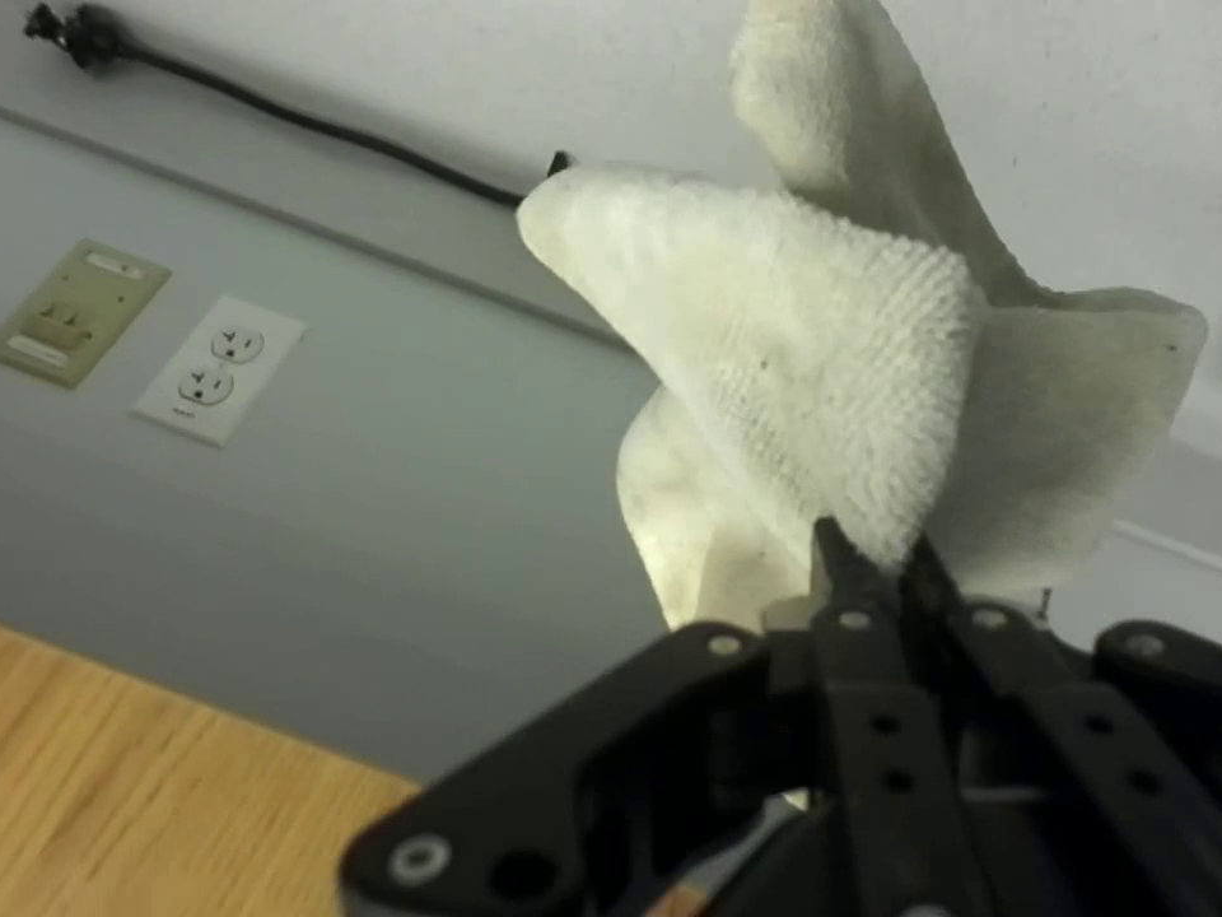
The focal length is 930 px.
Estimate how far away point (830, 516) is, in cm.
16.2
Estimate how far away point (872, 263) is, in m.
0.153
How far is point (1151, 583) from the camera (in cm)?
70.9
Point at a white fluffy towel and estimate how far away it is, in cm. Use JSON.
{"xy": [904, 392], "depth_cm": 15.1}
